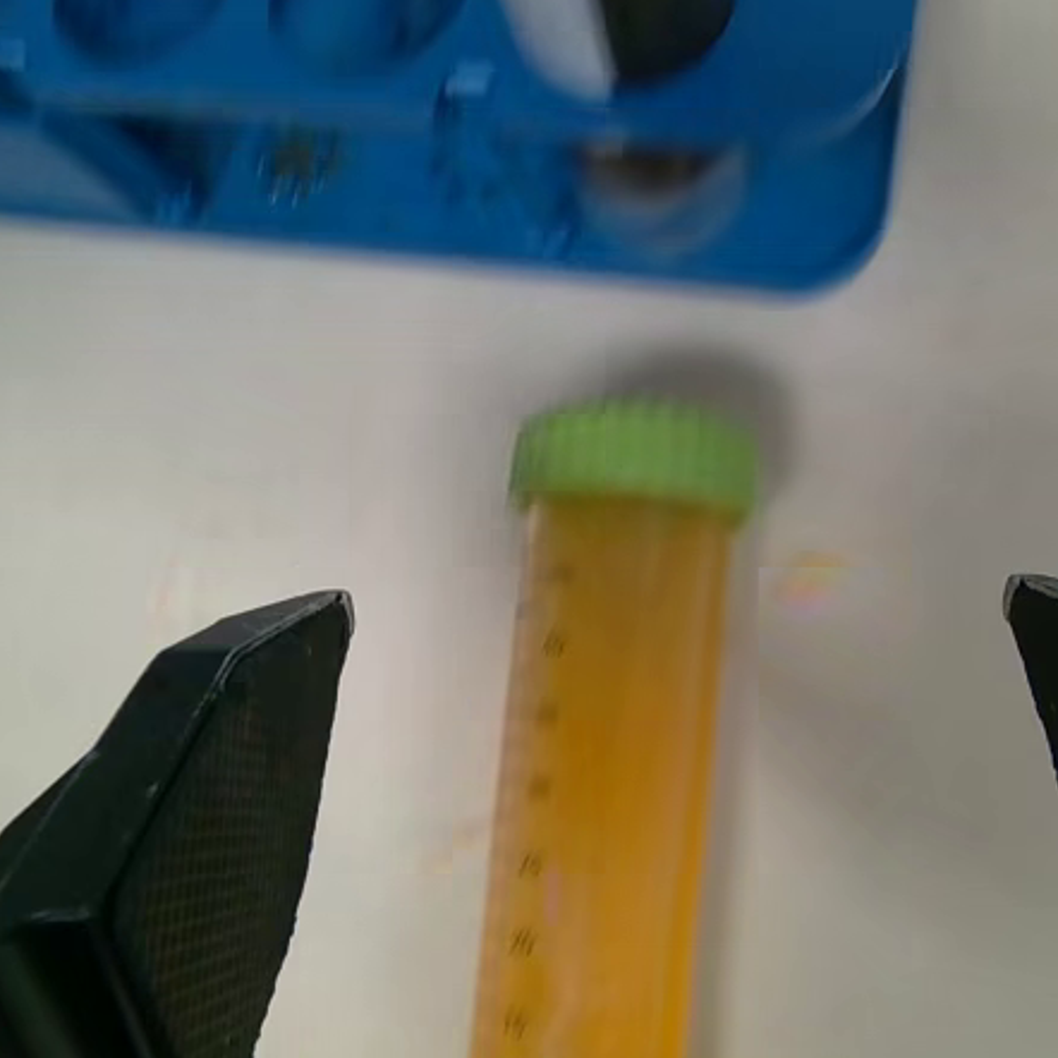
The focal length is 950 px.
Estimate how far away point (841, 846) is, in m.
0.133
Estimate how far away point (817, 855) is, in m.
0.134
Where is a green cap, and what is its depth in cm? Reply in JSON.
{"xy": [661, 451], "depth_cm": 12.6}
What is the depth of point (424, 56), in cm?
12.2
